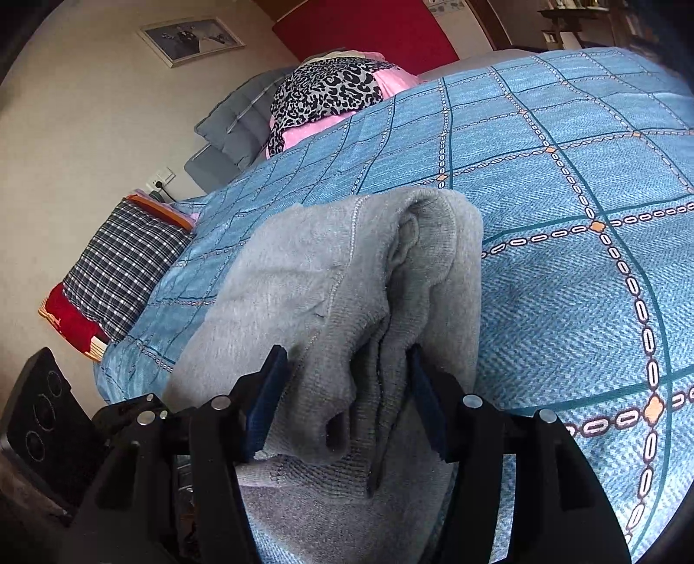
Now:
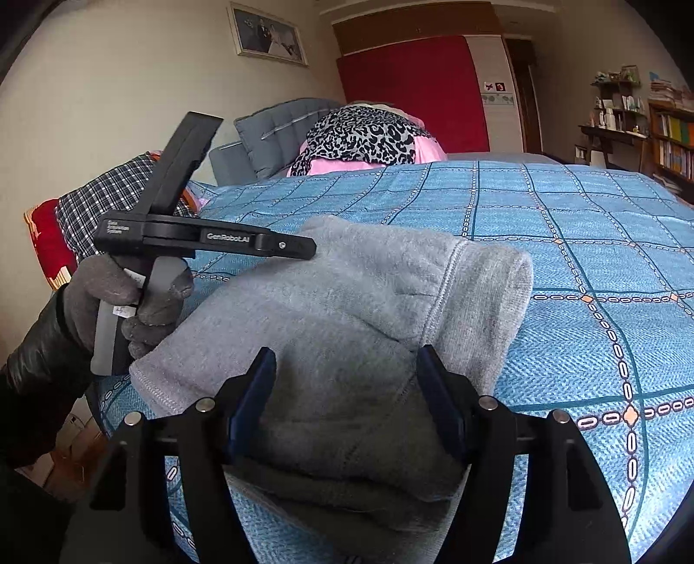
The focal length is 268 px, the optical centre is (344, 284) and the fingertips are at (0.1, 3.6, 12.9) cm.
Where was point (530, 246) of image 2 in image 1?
[518, 166]
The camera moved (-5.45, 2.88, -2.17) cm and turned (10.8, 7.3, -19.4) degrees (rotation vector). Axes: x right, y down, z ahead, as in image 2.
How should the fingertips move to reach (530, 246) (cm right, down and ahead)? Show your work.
Match in image 1: (518, 166)
Lens distortion: noticeable, but triangulation still works here
Corrected for the turn = (518, 166) rotated by (-10.8, -7.3, 19.4) degrees = (485, 278)
Disparity in x = 485 - 530 = -45 px
Pixels from centre = 485 - 344 = 141 px
Depth = (focal length · move right - pixels from centre · move ahead) / disparity = (268 · (-5.45) - 141 · (-2.17)) / (-45) = (-1460.6 - (-305.97)) / (-45) = -1154.63 / (-45) = 25.7 cm
Right of the camera ≈ 21.9 cm
Down from the camera ≈ -4.4 cm
From the fingertips = (right, down, depth) - fingertips = (21.9, -4.4, 25.7) - (0.1, 3.6, 12.9) = (21.8, -8.0, 12.8) cm
If I closed now, would that point be between the fingertips? no
